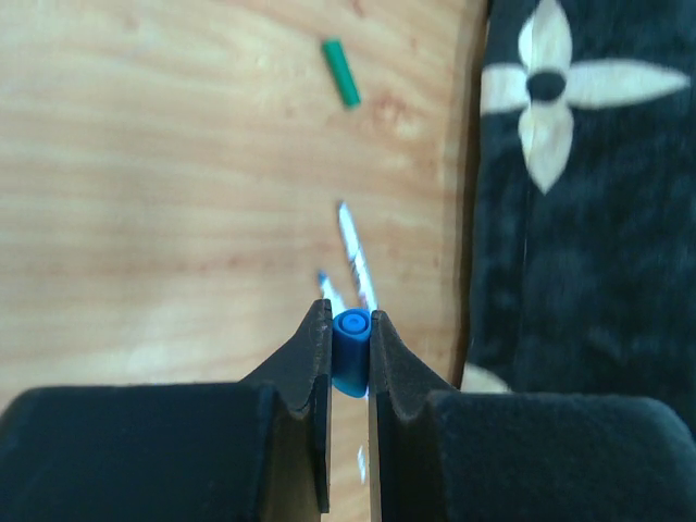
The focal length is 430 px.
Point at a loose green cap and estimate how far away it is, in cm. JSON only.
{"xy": [340, 72], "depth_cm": 26.6}
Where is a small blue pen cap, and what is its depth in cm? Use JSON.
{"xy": [351, 349], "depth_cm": 12.4}
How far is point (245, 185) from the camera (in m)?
0.24
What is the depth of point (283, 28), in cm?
24.7
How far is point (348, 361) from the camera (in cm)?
12.6
